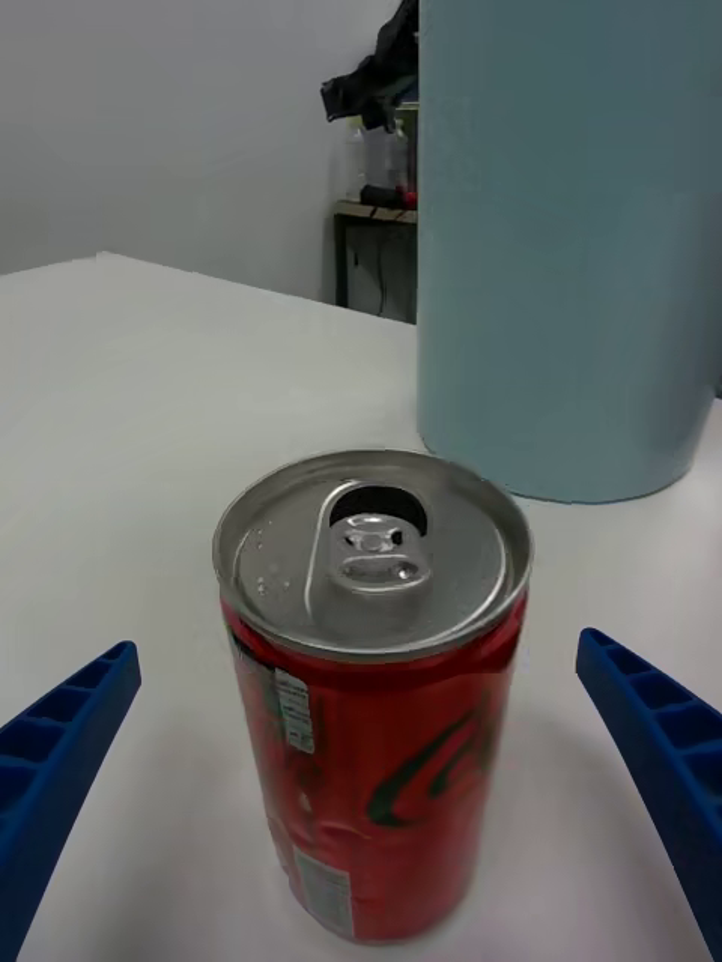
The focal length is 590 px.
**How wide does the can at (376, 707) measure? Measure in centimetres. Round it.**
Around 5 cm across.

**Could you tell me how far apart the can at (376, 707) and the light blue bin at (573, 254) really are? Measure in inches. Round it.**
Somewhere around 8 in.

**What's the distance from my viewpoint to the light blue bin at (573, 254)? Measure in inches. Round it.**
I'd estimate 8 in.

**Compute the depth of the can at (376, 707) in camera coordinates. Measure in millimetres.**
Estimated at 85 mm.

